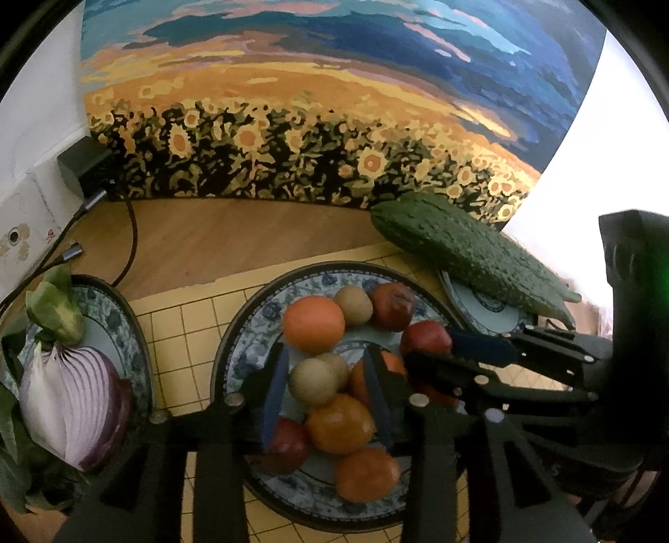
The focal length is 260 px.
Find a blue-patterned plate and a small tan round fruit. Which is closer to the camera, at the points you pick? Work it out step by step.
Blue-patterned plate: pixel (305, 496), depth ≈ 10.1 cm
Small tan round fruit: pixel (356, 306), depth ≈ 15.4 cm
Depths: 10.1 < 15.4
Closer: blue-patterned plate
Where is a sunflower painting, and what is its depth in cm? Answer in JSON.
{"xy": [347, 102], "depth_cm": 16.1}
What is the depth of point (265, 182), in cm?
21.8
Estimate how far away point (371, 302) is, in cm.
16.0
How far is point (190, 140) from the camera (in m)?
0.170
